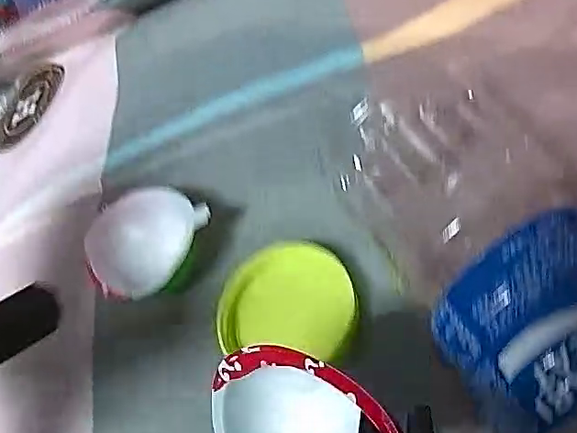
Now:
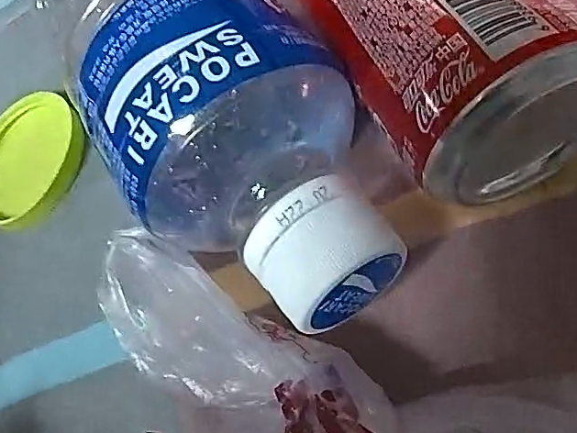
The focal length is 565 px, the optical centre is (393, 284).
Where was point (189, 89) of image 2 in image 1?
out of view
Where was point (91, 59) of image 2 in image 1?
[469, 291]
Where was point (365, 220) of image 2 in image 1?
out of view
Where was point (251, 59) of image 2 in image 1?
out of view
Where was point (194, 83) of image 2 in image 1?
out of view
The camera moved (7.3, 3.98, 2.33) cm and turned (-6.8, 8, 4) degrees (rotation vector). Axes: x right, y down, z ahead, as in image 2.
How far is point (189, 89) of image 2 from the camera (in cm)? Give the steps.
Same point in image 1: out of view, so can't triangulate
Depth by eye ≈ 10.5 cm
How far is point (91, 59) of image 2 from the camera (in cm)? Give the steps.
Same point in image 1: (469, 291)
Lens distortion: too large to triangulate
Depth by eye ≈ 11.6 cm
